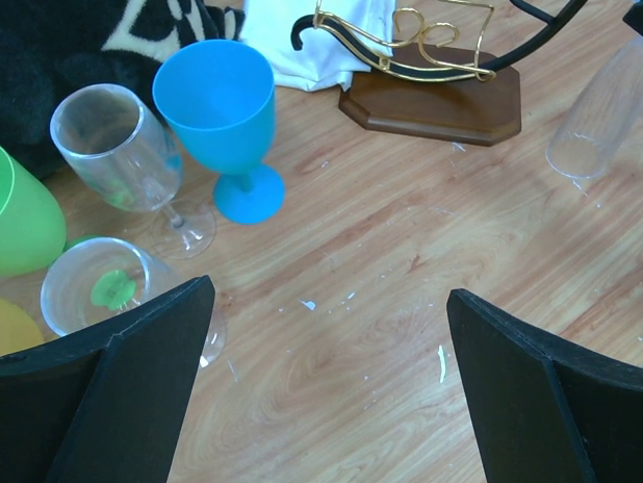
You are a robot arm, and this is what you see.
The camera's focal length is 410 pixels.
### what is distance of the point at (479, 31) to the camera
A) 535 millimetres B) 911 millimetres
A) 535 millimetres

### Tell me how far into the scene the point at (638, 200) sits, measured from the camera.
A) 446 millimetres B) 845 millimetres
A) 446 millimetres

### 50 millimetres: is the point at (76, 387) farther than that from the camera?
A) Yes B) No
A) Yes

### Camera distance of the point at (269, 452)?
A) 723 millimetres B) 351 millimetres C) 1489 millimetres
B) 351 millimetres

